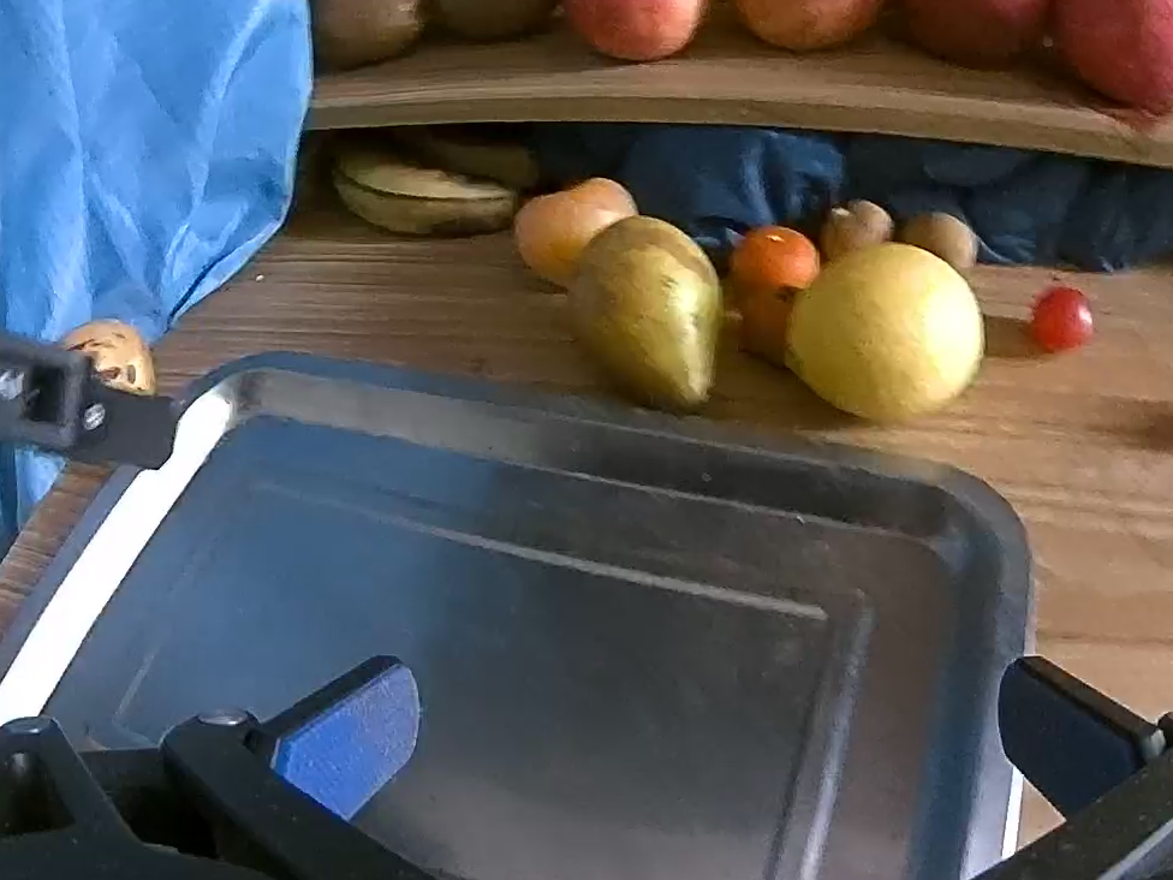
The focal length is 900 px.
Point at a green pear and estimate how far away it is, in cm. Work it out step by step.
Pixel: (650, 325)
Endpoints: (632, 397), (654, 218)
Span in the image = sqrt((654 - 632)^2 + (397 - 218)^2) = 180 px
True span: about 6.0 cm
Distance from the camera = focal length * true span / span in the image = 900 * 6.0 / 180 = 30.0 cm
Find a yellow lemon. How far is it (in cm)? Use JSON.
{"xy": [885, 331], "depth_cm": 25.9}
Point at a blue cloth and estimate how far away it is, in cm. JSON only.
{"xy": [13, 18], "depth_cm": 23.2}
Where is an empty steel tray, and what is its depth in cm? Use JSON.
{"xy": [975, 535], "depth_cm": 24.5}
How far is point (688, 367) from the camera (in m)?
0.283
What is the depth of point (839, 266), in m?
0.273
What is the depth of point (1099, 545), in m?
0.252
